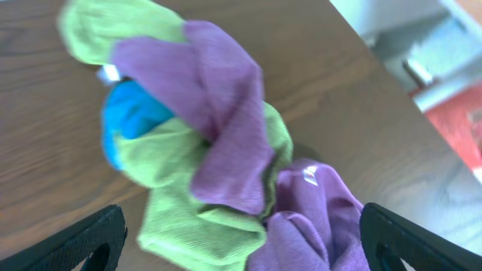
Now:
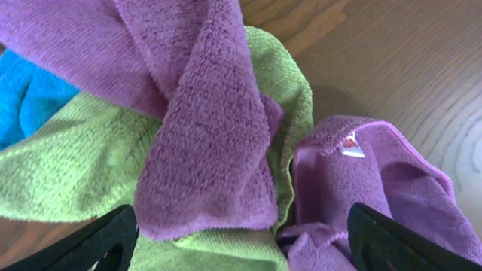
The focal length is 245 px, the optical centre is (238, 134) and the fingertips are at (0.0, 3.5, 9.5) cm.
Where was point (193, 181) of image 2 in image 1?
[228, 170]
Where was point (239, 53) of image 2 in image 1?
[259, 114]
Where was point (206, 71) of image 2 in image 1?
[244, 119]
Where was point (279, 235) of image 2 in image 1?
[262, 221]
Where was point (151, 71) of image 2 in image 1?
[213, 115]
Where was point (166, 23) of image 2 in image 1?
[227, 93]
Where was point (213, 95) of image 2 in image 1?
[245, 132]
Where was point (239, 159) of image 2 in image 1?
[252, 165]
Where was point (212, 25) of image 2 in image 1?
[248, 98]
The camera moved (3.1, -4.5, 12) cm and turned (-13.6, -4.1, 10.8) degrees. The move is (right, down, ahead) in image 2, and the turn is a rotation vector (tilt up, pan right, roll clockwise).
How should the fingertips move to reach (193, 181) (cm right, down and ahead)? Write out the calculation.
Same point in image 1: (228, 170)
Lens distortion: small
Without the rotation = (228, 170) rotated by (13.6, 4.1, -10.8) degrees = (247, 111)
Shift in y = 111 - 181 = -70 px
Pixels from centre = 111 - 134 = -23 px
Depth = (focal length * move down - pixels from centre * move ahead) / shift = (245 * (-4.5) - (-23) * 12) / (-70) = (-1102.5 - (-276)) / (-70) = -826.5 / (-70) = 11.8 cm
Right of the camera = (x - centre x) * depth / focal length = (193 - 238) * 11.8 / 245 = -2.2 cm
Down from the camera = (y - centre y) * depth / focal length = (181 - 134) * 11.8 / 245 = 2.3 cm
From the fingertips = (right, down, depth) - fingertips = (-2.2, 2.3, 11.8) - (0.0, 3.5, 9.5) = (-2.2, -1.2, 2.3) cm
Would closing now pinch that exact spot? no
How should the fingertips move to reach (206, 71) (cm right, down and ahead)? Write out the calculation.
Same point in image 1: (244, 119)
Lens distortion: small
Without the rotation = (244, 119) rotated by (13.6, 4.1, -10.8) degrees = (254, 56)
Shift in x = 254 - 206 = 48 px
Pixels from centre = 254 - 238 = 16 px
Depth = (focal length * move right - pixels from centre * move ahead) / shift = (245 * 3.1 - 16 * 12) / 48 = (759.5 - 192) / 48 = 567.5 / 48 = 11.8 cm
Right of the camera = (x - centre x) * depth / focal length = (206 - 238) * 11.8 / 245 = -1.5 cm
Down from the camera = (y - centre y) * depth / focal length = (71 - 134) * 11.8 / 245 = -3.0 cm
From the fingertips = (right, down, depth) - fingertips = (-1.5, -3.0, 11.8) - (0.0, 3.5, 9.5) = (-1.5, -6.5, 2.3) cm
Would closing now pinch that exact spot? no
